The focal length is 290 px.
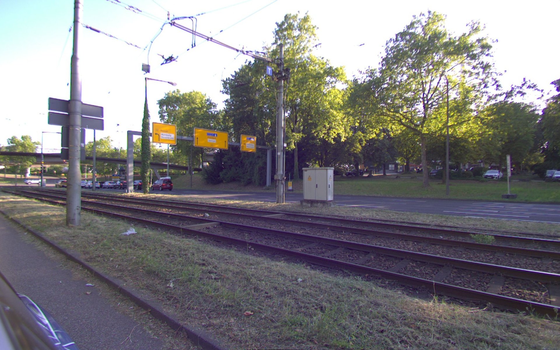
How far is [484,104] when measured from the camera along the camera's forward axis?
26388mm

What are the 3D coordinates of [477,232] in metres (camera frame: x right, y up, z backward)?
(5.29, -1.50, -7.65)

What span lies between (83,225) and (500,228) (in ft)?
39.1

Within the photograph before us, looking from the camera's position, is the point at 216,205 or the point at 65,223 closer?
the point at 65,223

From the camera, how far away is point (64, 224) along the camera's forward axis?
865cm

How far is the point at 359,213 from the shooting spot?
11.3 metres

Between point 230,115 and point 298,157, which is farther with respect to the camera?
point 230,115

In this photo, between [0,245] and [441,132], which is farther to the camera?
[441,132]

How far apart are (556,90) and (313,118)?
24696 mm

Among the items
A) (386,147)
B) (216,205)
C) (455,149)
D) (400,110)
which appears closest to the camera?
(216,205)

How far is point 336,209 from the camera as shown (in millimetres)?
12221

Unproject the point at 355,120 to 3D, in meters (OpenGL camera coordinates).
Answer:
(8.56, 5.58, -31.40)

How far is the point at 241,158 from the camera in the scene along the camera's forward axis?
48538 millimetres

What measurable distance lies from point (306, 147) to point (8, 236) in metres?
44.1

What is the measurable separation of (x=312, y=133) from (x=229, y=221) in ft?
111

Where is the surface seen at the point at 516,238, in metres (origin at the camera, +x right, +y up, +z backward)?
(5.86, -1.52, -7.07)

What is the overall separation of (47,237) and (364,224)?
28.8 ft

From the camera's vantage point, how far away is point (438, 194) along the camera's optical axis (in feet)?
83.9

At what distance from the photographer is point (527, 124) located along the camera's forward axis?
22404 mm

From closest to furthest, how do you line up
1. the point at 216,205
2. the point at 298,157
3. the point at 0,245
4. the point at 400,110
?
the point at 0,245, the point at 216,205, the point at 400,110, the point at 298,157

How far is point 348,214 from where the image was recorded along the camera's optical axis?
11.3 metres

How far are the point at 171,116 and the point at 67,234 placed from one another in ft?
212

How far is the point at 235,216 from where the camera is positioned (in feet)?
38.7
